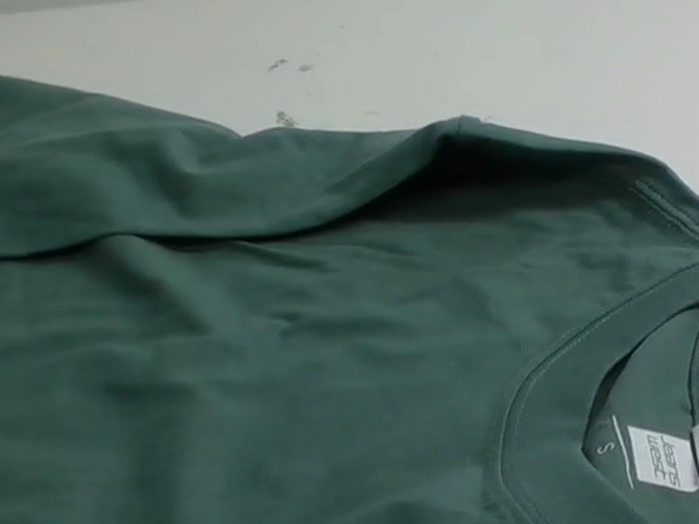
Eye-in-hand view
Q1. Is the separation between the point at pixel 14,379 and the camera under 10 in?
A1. No.

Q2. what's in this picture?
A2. a green garment with a stitched neckline and a white label is lying on a pale surface that has a few dark smudges.

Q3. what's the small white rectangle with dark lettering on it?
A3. a clothing label

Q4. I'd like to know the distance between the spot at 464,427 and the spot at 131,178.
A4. ~7.9 in.

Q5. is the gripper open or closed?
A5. can't tell, no gripper is visible

